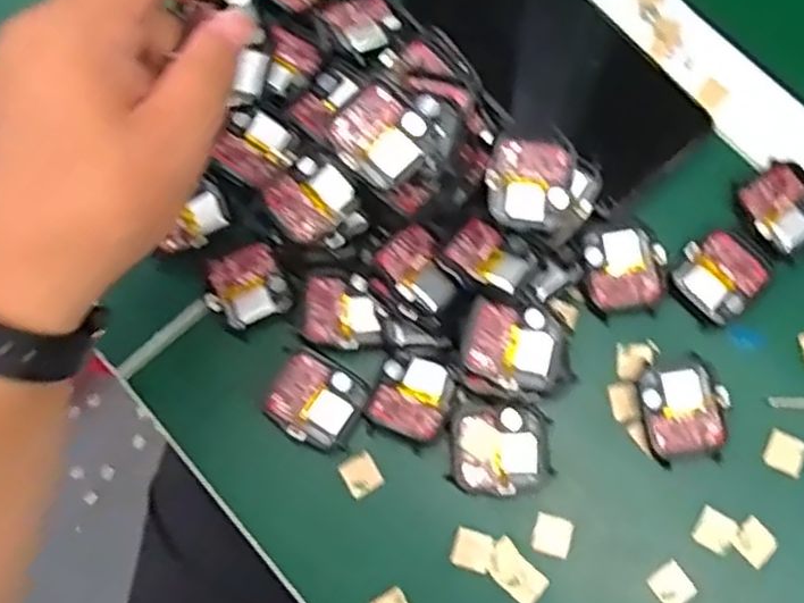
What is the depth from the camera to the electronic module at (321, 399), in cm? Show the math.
Opposite edges: (274, 378), (354, 426)
Physical size across the view ≈ 4.3 cm
Size in pixels = sqrt((354 - 274)^2 + (426 - 378)^2) = 93 px
Focal length ≈ 810 px
Distance = focal length * physical size / size in pixels = 810 * 4.3 / 93 = 37.5 cm
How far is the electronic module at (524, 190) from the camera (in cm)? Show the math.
Opposite edges: (523, 137), (523, 231)
Physical size across the view ≈ 4.3 cm
Size in pixels = 231 - 137 = 94 px
Distance = focal length * physical size / size in pixels = 810 * 4.3 / 94 = 37.1 cm
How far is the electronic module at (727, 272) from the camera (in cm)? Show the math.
Opposite edges: (752, 245), (692, 311)
Physical size across the view ≈ 4.2 cm
Size in pixels = sqrt((752 - 692)^2 + (311 - 245)^2) = 89 px
Distance = focal length * physical size / size in pixels = 810 * 4.2 / 89 = 38.2 cm
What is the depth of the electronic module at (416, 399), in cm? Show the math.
Opposite edges: (430, 358), (399, 436)
Physical size across the view ≈ 3.8 cm
Size in pixels = sqrt((430 - 399)^2 + (436 - 358)^2) = 84 px
Distance = focal length * physical size / size in pixels = 810 * 3.8 / 84 = 36.6 cm
